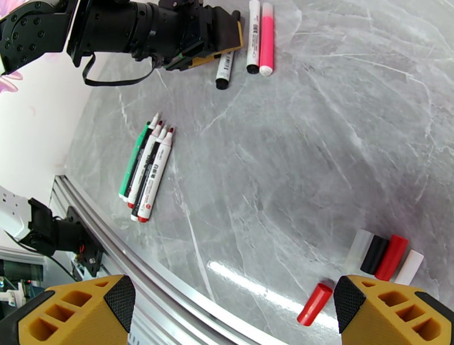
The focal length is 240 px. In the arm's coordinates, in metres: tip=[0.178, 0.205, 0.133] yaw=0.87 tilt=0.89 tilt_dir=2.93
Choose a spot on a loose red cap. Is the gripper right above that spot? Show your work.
Loose red cap: at (315, 304)
Going straight down, the gripper lands at: (307, 262)
Error right in the picture ≈ 0.010 m
Error up in the picture ≈ -0.037 m
Picture right, in the arm's axes = (cos(yaw), sin(yaw)) = (cos(0.87), sin(0.87)) = (0.645, 0.764)
Picture up, in the arm's axes = (-sin(yaw), cos(yaw)) = (-0.764, 0.645)
Move = error right × picture right + error up × picture up = 0.010 × (0.645, 0.764) + (-0.037) × (-0.764, 0.645) = (0.035, -0.016) m
Goal = tip + move = (0.178, 0.205) + (0.035, -0.016) = (0.213, 0.189) m
Distance to move = √(0.035² + (-0.016)²) = 0.038 m
Lined up (within 0.02 m)? 0.038 ≥ 0.02, so no
